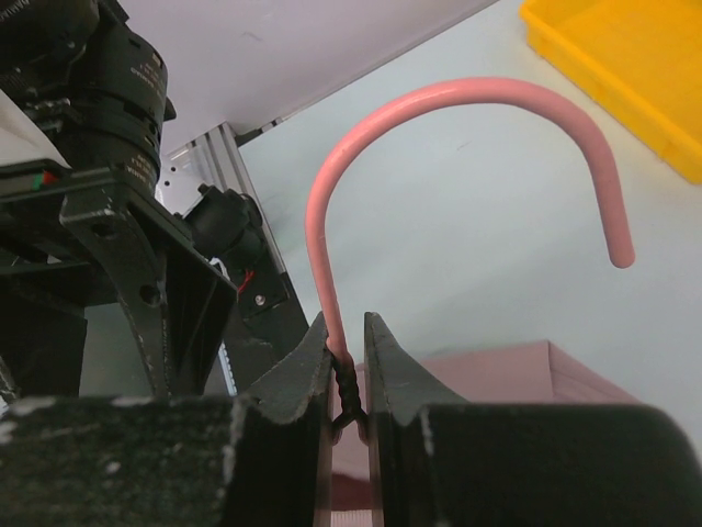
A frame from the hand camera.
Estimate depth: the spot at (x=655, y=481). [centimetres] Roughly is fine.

3 centimetres

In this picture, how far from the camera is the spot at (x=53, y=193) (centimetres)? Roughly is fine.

15 centimetres

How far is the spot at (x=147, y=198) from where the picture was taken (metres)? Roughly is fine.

0.17 metres

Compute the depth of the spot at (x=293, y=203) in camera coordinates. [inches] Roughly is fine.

26 inches

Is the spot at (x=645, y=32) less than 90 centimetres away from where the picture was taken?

yep

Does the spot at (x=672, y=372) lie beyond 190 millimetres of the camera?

yep

